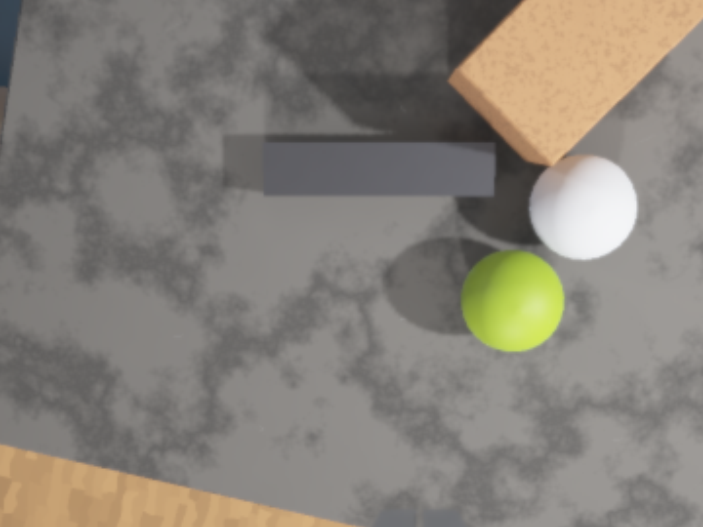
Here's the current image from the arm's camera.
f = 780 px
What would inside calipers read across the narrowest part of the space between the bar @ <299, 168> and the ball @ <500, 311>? around 0.021 m
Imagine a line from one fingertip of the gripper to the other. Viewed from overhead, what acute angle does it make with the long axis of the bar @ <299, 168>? around 0 deg
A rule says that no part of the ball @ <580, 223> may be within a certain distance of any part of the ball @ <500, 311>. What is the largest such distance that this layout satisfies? around 0.005 m
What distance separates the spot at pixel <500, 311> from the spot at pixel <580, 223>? around 0.043 m
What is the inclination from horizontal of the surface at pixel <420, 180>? around 0 deg
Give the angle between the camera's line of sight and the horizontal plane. around 80 deg
